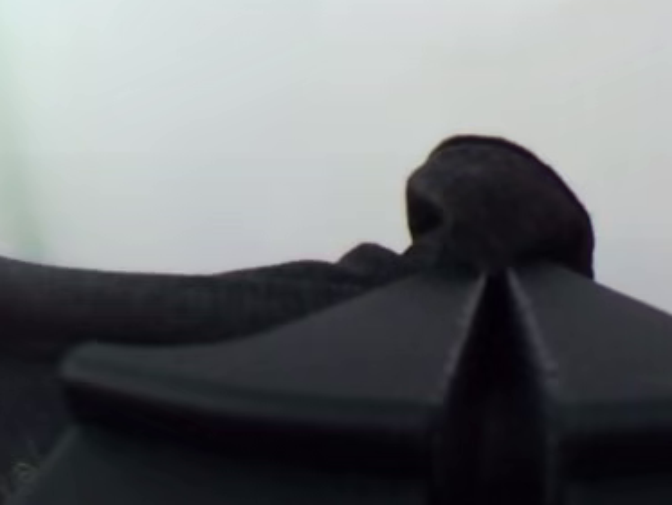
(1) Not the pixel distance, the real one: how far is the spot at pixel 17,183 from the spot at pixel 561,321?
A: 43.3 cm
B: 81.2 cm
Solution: B: 81.2 cm
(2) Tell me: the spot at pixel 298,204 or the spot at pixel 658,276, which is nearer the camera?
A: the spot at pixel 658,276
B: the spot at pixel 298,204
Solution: A: the spot at pixel 658,276
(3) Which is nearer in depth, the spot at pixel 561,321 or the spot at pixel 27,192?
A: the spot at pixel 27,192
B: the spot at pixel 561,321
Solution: B: the spot at pixel 561,321
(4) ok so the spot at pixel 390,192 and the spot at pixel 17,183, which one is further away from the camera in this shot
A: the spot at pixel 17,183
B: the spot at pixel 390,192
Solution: A: the spot at pixel 17,183
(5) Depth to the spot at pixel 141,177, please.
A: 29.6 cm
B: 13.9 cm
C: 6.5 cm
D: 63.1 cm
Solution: D: 63.1 cm
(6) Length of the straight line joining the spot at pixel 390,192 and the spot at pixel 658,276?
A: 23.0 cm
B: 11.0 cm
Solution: A: 23.0 cm
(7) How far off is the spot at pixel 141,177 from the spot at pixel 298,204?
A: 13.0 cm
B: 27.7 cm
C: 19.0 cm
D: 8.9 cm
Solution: C: 19.0 cm
